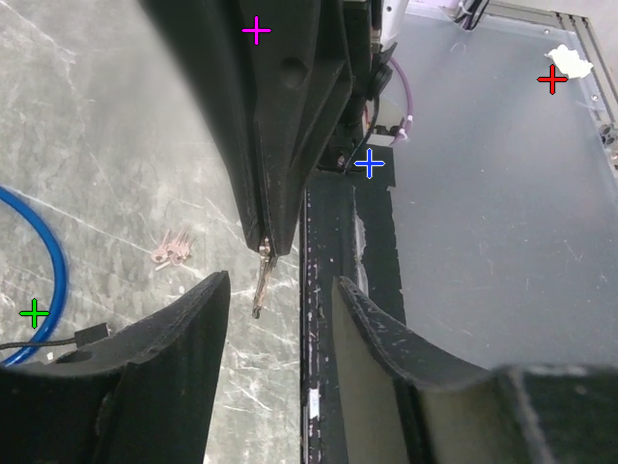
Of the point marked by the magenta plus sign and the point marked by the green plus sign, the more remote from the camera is the point marked by the green plus sign.
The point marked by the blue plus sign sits 584 mm from the camera.
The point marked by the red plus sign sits 752 mm from the camera.
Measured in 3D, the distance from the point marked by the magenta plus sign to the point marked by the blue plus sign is 486 mm.
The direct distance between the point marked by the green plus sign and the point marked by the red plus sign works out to 869 mm.
